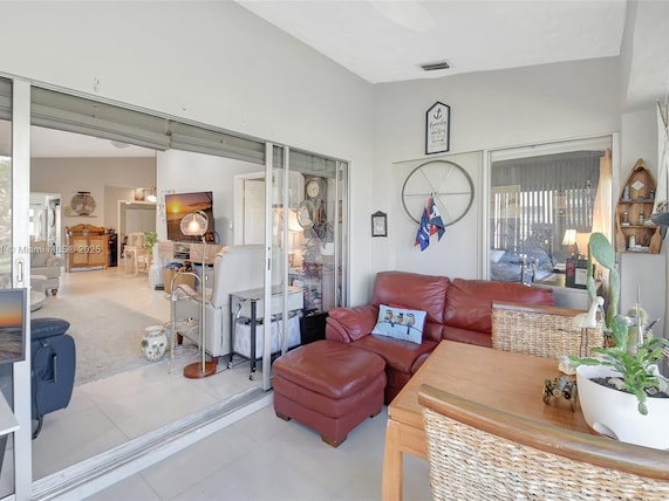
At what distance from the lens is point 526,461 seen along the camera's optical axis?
681 mm

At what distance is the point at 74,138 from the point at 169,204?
6.16 ft

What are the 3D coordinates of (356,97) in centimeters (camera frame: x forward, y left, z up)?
(368, -24, 165)

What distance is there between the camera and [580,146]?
114 inches

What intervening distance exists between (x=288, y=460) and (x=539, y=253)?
8.78 ft

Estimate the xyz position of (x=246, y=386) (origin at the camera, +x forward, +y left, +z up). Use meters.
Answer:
(2.80, 0.73, -1.13)

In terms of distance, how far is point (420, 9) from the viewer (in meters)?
2.34

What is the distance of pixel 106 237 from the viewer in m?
8.30

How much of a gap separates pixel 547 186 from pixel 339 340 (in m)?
2.27

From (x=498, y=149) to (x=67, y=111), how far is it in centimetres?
329

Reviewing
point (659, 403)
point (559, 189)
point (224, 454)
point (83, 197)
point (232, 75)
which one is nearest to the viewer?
point (659, 403)

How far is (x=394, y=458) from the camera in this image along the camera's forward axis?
113 cm

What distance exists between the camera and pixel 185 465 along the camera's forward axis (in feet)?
6.46

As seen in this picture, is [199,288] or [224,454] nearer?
[224,454]

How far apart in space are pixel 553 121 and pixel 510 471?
3107mm

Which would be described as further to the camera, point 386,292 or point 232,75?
point 386,292

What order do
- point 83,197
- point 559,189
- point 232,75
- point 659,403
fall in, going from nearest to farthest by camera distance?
1. point 659,403
2. point 232,75
3. point 559,189
4. point 83,197

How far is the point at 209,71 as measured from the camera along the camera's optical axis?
229cm

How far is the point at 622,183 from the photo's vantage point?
8.40ft

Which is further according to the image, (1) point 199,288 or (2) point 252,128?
(1) point 199,288

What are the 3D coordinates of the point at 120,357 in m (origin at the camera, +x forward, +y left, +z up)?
(3.37, 2.16, -1.08)

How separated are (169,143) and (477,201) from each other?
276cm

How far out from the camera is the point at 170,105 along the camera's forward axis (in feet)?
6.85
